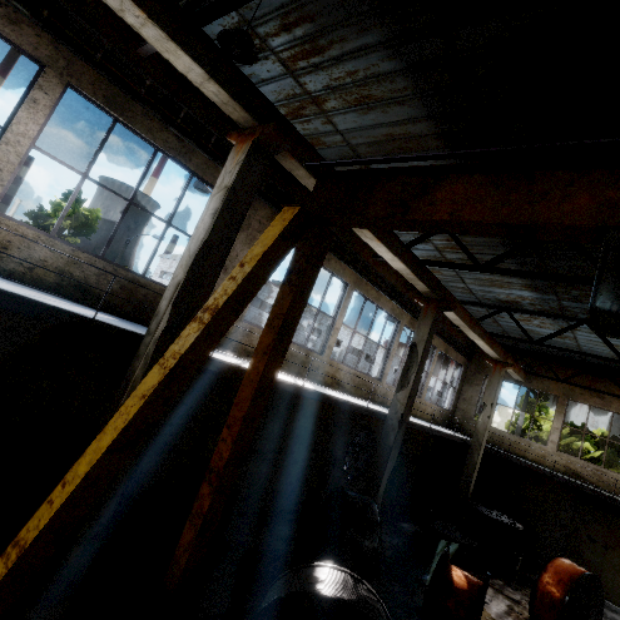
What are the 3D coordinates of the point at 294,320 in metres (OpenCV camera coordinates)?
(-0.20, 0.13, 5.79)

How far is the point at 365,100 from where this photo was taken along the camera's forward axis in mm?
7445

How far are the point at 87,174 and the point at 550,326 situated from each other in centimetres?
1719

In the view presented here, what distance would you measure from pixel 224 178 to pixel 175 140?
9.88 feet

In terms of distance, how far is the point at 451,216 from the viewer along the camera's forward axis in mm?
4138

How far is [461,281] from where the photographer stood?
15.1 meters

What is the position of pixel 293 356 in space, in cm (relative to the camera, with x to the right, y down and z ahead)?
(-46, 138, 1245)

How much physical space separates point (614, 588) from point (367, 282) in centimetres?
1659

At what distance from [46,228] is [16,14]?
17793 millimetres

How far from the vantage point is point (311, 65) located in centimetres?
706

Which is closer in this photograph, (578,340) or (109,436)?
(109,436)

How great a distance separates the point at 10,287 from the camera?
5544 millimetres

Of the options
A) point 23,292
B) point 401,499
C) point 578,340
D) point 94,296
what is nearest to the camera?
point 23,292

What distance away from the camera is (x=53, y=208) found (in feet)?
70.3

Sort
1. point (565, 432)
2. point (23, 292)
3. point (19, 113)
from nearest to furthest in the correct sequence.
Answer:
point (23, 292)
point (19, 113)
point (565, 432)

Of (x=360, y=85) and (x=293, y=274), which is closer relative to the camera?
(x=293, y=274)

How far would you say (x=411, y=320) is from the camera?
17416 mm

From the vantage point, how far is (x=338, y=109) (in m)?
7.97

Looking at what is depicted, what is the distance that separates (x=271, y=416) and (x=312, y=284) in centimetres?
746

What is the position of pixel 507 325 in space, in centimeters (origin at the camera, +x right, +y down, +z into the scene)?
(932, 66, 1855)

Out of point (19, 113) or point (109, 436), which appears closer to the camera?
point (109, 436)

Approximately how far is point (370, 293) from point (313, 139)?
267 inches

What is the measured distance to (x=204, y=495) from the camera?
6.14 metres
